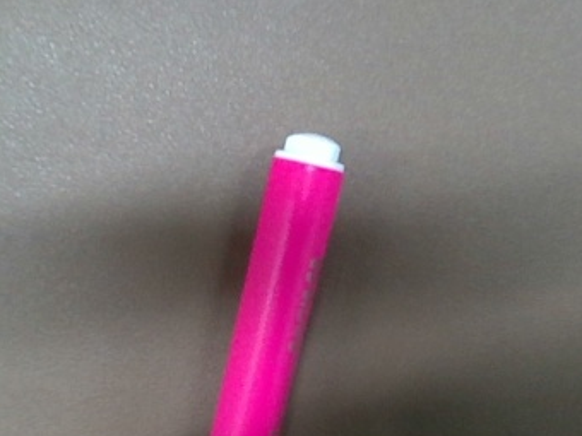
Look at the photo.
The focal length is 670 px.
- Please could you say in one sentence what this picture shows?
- The picture shows the white-tipped end of a bright pink, marker-like object against a plain grey-brown surface.
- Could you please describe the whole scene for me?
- A bright pink, marker-like cylinder with a white end enters from the bottom of the photo and tilts slightly to the right. It is seen against a plain, slightly textured grey-brown surface, with soft shadows around it. Some faint, unreadable markings run along its side.
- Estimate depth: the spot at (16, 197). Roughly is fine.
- around 14 cm
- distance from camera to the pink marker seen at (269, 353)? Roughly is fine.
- around 13 cm
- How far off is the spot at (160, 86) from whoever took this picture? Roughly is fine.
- around 14 cm
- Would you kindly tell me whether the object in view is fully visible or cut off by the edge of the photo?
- It is cut off by the bottom edge of the photo.
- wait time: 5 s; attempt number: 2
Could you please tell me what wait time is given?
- The wait time given is 5 s.
